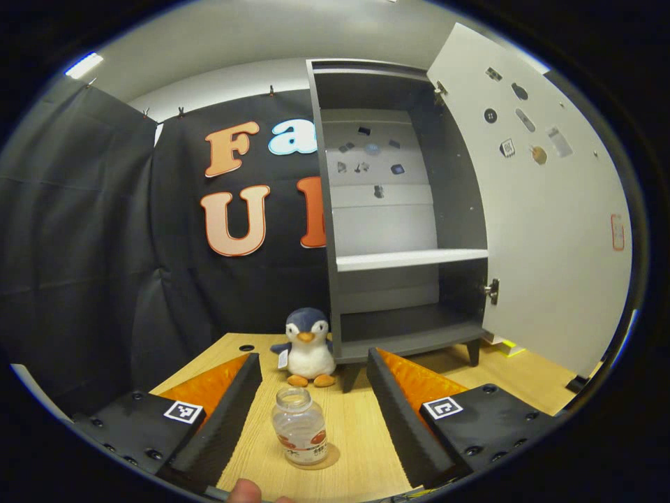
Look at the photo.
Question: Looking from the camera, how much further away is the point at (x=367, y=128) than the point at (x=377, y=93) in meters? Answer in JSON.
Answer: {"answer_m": 0.148}

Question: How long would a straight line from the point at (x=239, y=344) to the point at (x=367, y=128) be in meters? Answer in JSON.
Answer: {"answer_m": 1.027}

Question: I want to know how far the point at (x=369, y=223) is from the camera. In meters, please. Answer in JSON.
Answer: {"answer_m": 0.688}

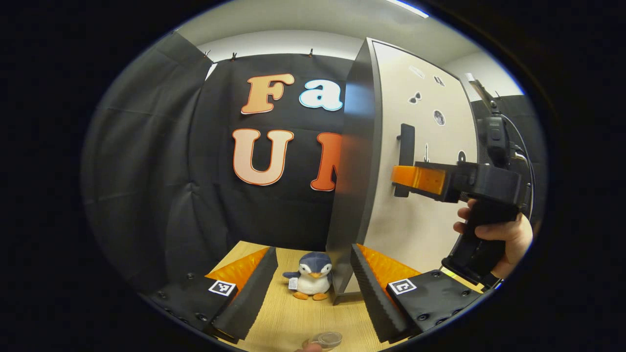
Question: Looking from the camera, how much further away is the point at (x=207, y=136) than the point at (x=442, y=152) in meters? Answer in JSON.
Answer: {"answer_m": 0.463}

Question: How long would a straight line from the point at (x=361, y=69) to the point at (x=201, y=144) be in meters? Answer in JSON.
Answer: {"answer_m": 0.869}

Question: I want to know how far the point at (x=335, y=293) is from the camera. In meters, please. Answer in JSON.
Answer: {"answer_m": 0.315}

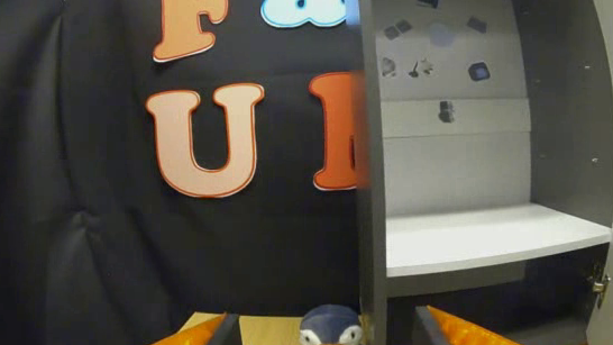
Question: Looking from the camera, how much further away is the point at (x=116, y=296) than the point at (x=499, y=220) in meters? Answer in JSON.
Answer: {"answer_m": 0.367}

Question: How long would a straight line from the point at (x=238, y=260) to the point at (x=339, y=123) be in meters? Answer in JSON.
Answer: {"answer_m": 0.479}

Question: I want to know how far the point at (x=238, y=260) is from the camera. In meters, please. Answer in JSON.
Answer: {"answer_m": 0.912}

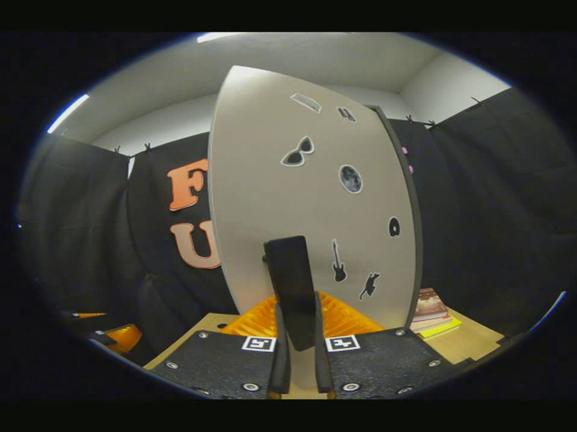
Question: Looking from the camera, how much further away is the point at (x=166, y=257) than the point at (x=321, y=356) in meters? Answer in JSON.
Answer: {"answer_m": 0.825}

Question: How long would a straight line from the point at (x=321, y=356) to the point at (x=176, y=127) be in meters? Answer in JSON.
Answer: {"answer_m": 1.743}

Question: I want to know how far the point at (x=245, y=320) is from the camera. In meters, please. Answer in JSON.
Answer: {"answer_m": 0.092}

